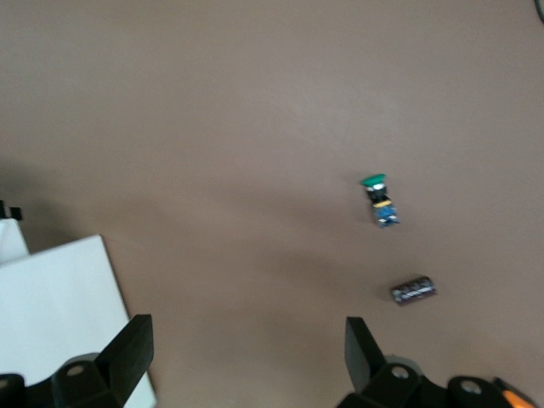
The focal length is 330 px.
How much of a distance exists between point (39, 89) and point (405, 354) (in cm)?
80.8

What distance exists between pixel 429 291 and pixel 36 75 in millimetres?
776

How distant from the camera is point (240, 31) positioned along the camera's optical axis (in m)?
0.524

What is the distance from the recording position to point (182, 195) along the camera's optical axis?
0.583m

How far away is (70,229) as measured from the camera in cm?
63.3

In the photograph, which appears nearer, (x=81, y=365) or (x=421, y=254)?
(x=81, y=365)

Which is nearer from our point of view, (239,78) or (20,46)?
(239,78)

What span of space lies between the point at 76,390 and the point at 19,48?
2.371ft

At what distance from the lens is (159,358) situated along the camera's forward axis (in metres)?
0.644

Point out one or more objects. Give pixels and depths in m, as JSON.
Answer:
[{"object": "green-capped button", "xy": [377, 200], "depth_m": 0.503}, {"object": "small dark cylinder", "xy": [414, 290], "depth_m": 0.516}]

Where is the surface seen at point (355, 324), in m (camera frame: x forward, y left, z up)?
(0.137, -0.034, -0.050)

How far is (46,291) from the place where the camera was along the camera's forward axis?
0.487 meters

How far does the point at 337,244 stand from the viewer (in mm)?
550

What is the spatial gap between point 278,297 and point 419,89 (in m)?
0.409

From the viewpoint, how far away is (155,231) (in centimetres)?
60.3

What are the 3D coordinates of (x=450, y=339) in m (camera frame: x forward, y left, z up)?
(0.543, -0.293, -0.224)

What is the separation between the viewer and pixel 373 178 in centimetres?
50.2

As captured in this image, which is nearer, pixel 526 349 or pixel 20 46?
pixel 526 349
